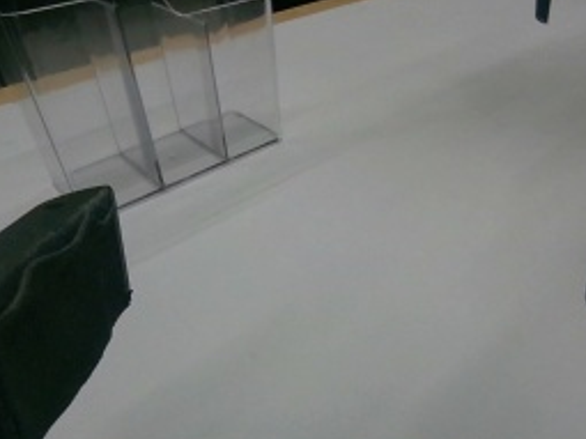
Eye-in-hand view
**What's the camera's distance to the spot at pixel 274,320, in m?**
approximately 0.194 metres

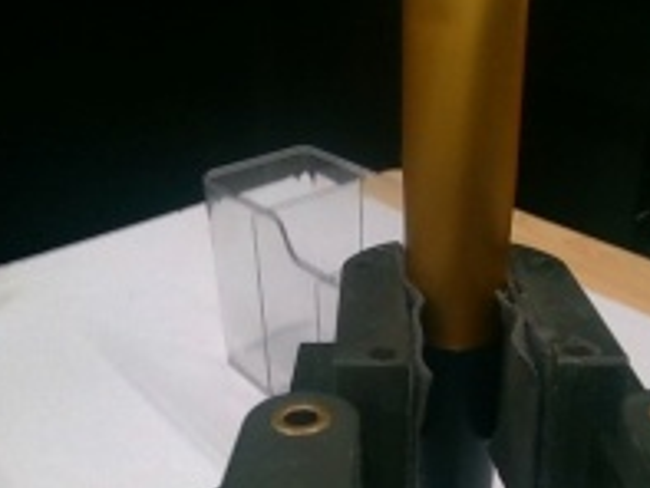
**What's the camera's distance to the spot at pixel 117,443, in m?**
approximately 0.323 metres

